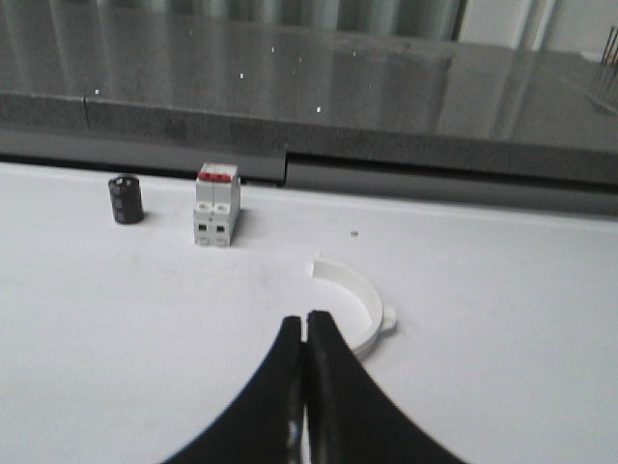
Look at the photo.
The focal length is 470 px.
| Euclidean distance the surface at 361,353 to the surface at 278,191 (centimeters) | 27.3 |
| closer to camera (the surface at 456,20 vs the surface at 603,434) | surface at 603,434 |
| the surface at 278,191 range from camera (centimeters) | 59.5 |
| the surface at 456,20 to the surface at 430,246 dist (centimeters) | 72.9 |
